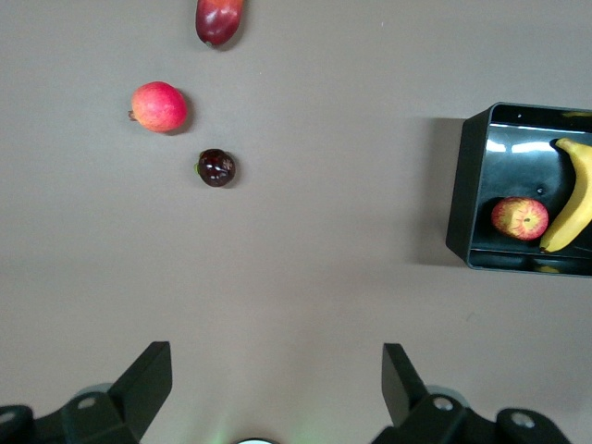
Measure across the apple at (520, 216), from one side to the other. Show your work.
Physical size ≈ 6.7 cm
Edges: (520, 197), (520, 240)
Size in pixels = 240 - 197 = 43 px
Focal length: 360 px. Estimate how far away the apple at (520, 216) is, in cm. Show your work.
Distance = focal length * physical size / size in pixels = 360 * 6.7 / 43 = 56.1 cm
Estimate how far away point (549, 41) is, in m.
0.58
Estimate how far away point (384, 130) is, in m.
0.60
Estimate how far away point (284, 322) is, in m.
0.66
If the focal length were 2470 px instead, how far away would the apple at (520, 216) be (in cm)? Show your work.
Distance = focal length * physical size / size in pixels = 2470 * 6.7 / 43 = 384.9 cm
